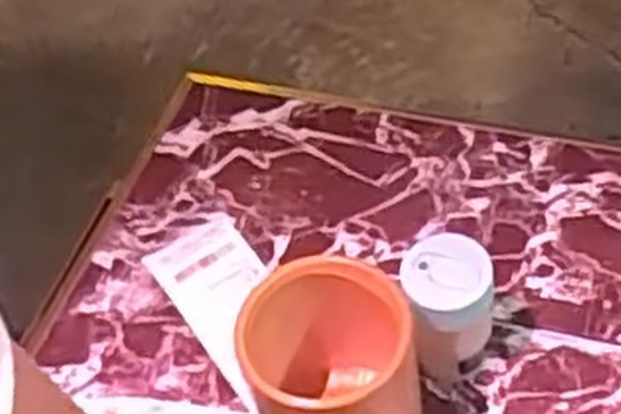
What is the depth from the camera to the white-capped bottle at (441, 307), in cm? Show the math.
Opposite edges: (418, 241), (453, 380)
Physical span across the view ≈ 7.9 cm
Apparent span = √((453 − 418)² + (380 − 241)²) = 143 px
Focal length ≈ 1080 px
Depth = focal length × physical span / apparent span = 1080 × 7.9 / 143 = 59.7 cm
